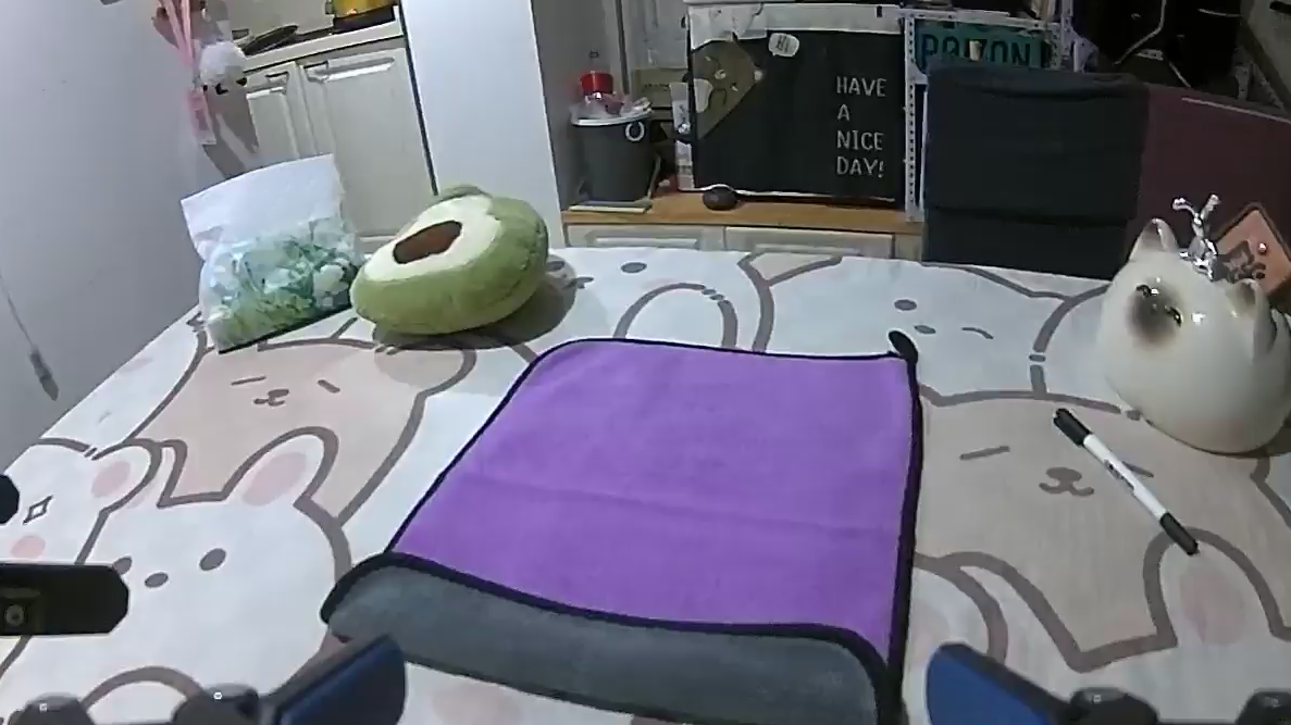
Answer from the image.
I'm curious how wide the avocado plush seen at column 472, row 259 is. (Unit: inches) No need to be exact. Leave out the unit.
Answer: 7
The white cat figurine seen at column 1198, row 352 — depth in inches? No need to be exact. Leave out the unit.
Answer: 18
